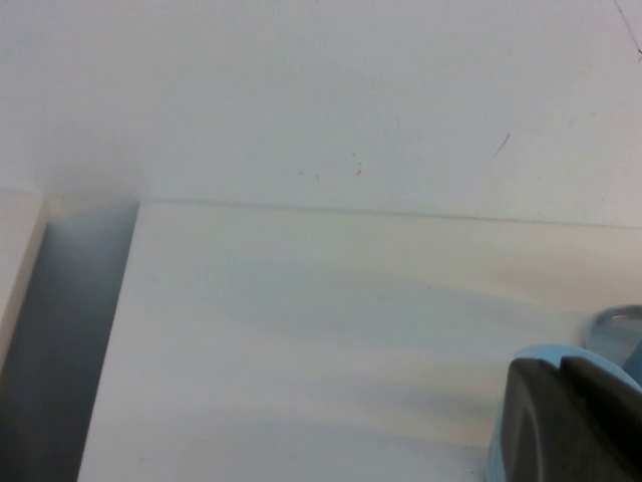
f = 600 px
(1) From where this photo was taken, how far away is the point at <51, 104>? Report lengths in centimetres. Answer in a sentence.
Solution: Judging by eye, the point at <51, 104> is 52.0 cm from the camera.
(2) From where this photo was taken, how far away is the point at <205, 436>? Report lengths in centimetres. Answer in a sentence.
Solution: Judging by eye, the point at <205, 436> is 37.7 cm from the camera.
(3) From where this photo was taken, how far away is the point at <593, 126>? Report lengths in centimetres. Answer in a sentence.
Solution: Judging by eye, the point at <593, 126> is 58.7 cm from the camera.
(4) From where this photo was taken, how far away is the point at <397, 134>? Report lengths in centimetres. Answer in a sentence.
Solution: Judging by eye, the point at <397, 134> is 57.2 cm from the camera.
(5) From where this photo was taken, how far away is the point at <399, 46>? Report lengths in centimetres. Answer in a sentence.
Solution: Judging by eye, the point at <399, 46> is 52.4 cm from the camera.
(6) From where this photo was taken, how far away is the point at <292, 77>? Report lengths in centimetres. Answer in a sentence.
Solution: Judging by eye, the point at <292, 77> is 52.9 cm from the camera.
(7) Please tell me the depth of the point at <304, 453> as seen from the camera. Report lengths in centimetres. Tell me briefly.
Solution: The depth of the point at <304, 453> is 37.9 cm.
